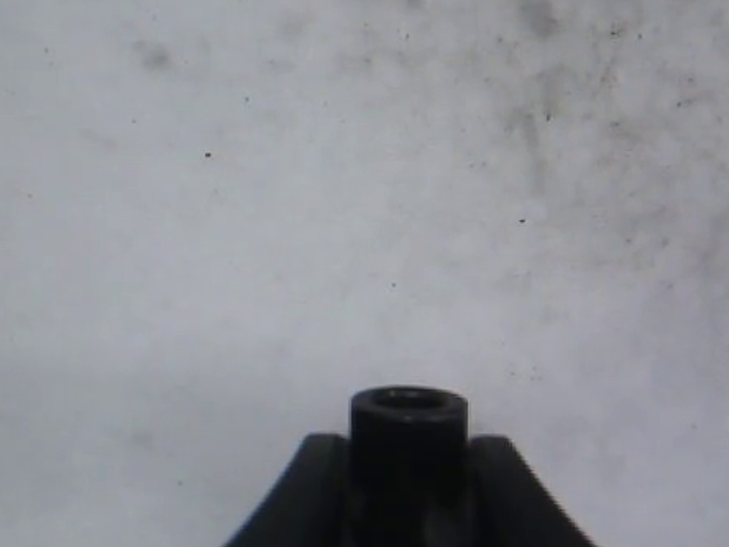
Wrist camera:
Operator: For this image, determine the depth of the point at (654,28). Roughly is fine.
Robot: The depth is 29 centimeters.
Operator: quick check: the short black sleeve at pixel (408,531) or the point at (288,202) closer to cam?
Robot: The short black sleeve at pixel (408,531) is in front.
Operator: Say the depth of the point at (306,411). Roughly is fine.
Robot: Somewhere near 27 centimeters.
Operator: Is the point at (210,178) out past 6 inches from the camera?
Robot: Yes
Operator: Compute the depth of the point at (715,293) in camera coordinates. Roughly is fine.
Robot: The point at (715,293) sits about 30 centimeters away.
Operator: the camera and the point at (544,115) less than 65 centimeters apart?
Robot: Yes
